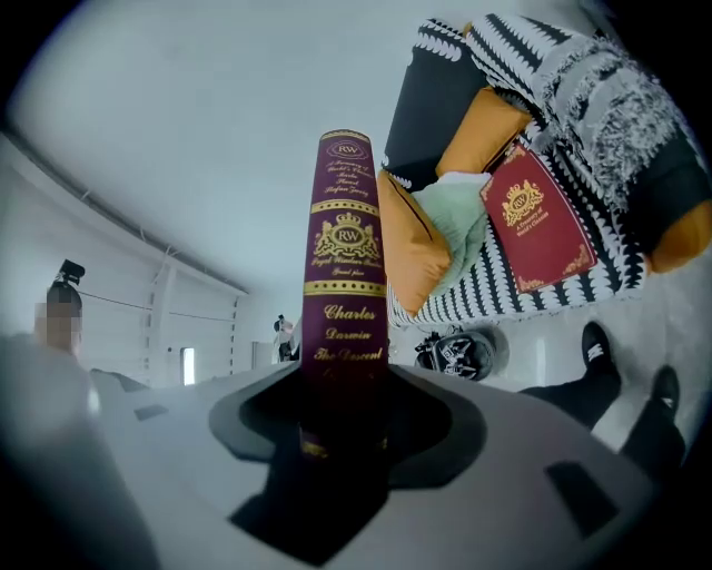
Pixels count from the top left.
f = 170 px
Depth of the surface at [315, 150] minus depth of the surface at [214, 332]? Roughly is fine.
about -187 centimetres

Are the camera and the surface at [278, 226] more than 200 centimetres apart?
no

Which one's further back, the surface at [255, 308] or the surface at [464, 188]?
the surface at [255, 308]

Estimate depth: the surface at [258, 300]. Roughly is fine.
about 340 centimetres

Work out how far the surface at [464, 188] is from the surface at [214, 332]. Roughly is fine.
about 361 centimetres

